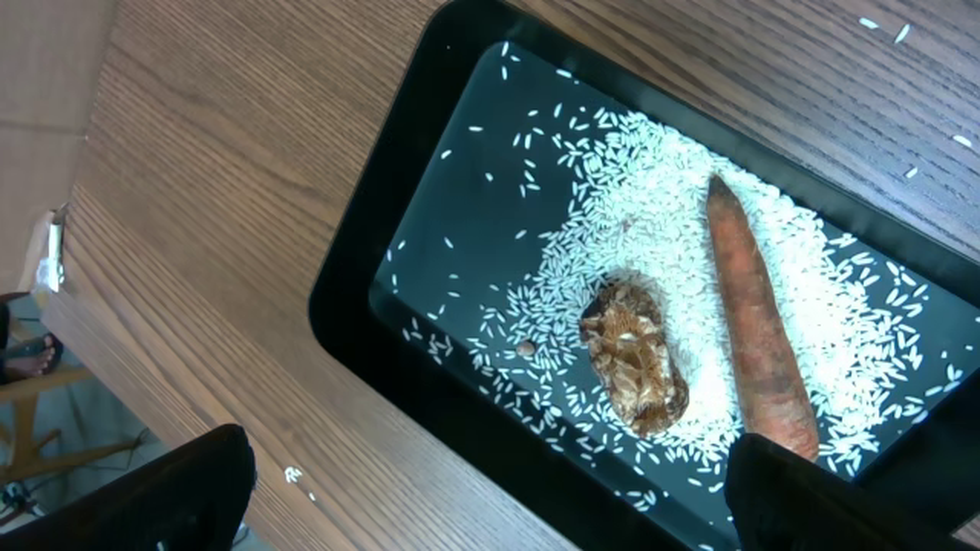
**fingertips to the black tray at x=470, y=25, forward component along the approach axis only?**
About 174 mm.

**How far sideways must you move the gripper to be aligned with the black tray?**
Roughly 9 mm to the left.

**In this wrist-cam shot, should you move up or down to point straight at the black tray?**
Up in the wrist-cam view.

